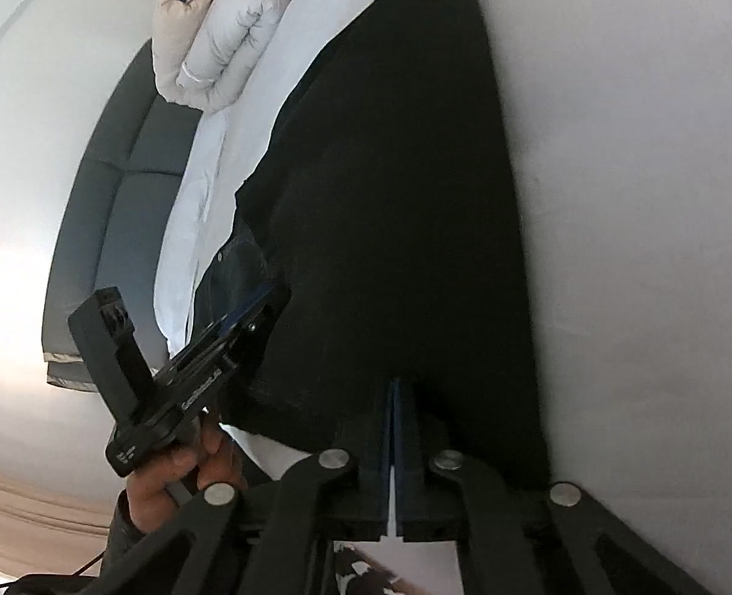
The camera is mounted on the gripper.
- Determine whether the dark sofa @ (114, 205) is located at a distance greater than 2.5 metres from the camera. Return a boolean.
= False
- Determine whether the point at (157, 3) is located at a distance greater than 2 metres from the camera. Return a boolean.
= False
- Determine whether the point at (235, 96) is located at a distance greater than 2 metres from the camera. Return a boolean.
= False
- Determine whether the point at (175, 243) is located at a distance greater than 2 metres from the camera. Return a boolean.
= False
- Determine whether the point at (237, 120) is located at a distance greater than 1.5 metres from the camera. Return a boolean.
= False
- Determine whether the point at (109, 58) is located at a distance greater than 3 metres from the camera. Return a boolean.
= False
